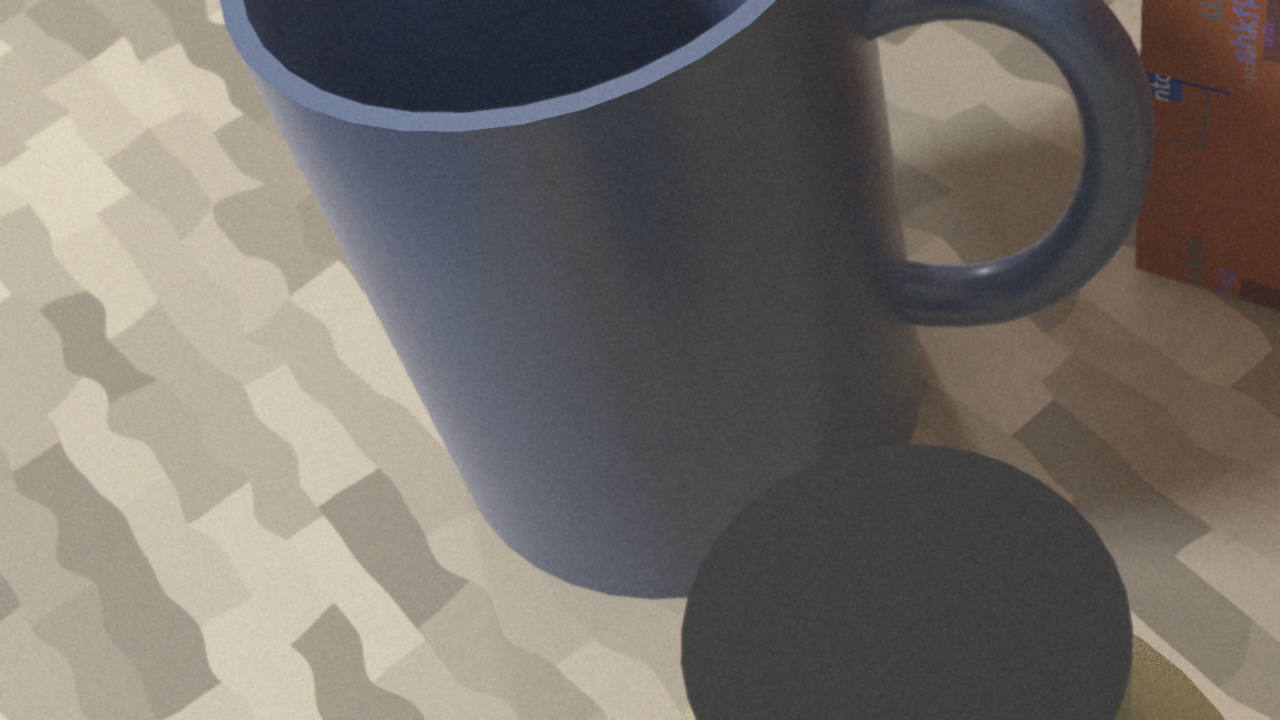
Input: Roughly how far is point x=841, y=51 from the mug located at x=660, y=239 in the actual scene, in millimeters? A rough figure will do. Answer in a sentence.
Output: Going straight from point x=841, y=51 to the mug located at x=660, y=239 covers 33mm.
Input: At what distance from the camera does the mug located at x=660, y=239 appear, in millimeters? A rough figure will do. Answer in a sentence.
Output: In camera coordinates, the mug located at x=660, y=239 has a depth of 209mm.
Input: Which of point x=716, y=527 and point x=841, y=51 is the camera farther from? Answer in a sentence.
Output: Of the two, point x=716, y=527 and point x=841, y=51, the farther is point x=716, y=527.
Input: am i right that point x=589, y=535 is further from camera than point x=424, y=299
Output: yes
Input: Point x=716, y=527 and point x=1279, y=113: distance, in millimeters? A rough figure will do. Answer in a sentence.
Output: The estimated distance from point x=1279, y=113 to point x=716, y=527 is 104mm.
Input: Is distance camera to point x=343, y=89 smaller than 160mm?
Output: no
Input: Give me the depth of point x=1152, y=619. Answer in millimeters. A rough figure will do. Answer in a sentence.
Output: From the viewpoint of this photo, point x=1152, y=619 is 254mm away.
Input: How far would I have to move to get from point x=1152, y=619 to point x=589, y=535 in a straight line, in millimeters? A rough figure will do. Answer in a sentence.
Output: As the crow flies, point x=1152, y=619 to point x=589, y=535 is 86mm.
